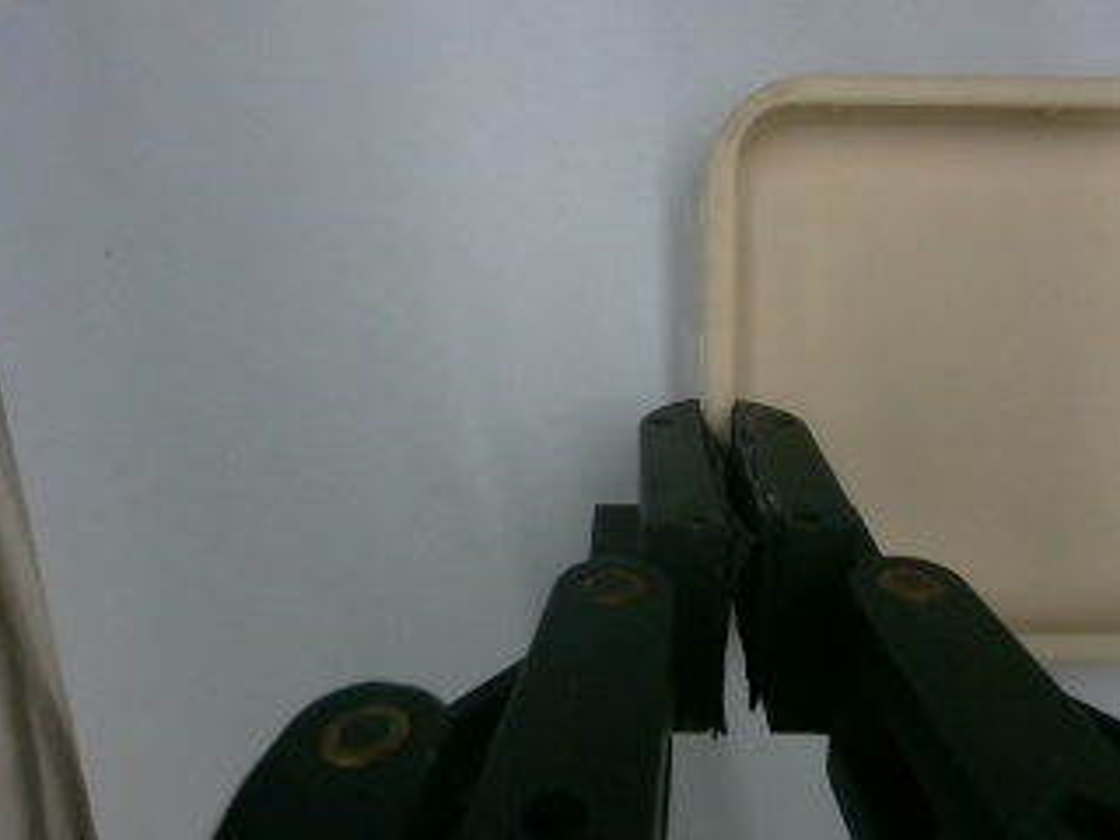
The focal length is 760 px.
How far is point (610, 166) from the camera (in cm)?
11.3
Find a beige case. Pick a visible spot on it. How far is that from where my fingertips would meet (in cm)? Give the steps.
Where the fingertips would meet: at (710, 463), depth ≈ 11.2 cm
Beige case: at (1051, 278), depth ≈ 9.4 cm
Forward = object depth - fingertip depth = 9.4 - 11.2 = -1.8 cm
Right of the fingertips ≈ 4.1 cm
Down from the fingertips ≈ -2.4 cm
Total distance = √(forward² + right² + down²) = √((-1.8)² + 4.1² + (-2.4)²) = 5.1 cm
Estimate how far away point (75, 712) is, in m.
0.11
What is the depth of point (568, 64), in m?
0.11
